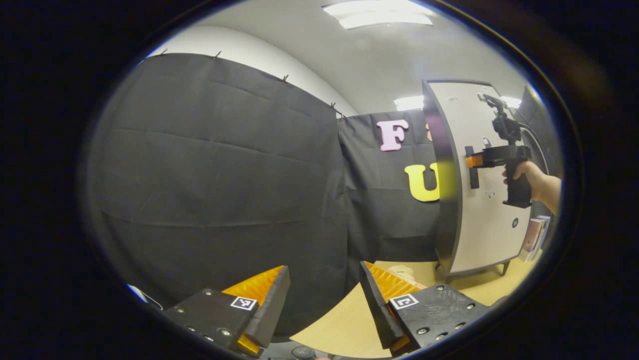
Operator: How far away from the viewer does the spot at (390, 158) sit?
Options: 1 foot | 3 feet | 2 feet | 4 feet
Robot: 4 feet
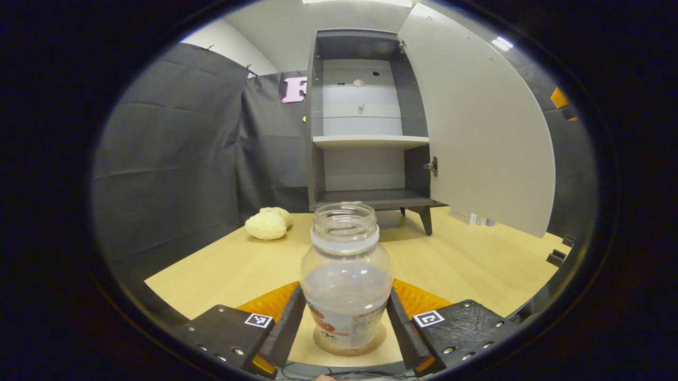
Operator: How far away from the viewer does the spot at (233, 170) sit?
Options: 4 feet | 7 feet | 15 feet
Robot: 4 feet
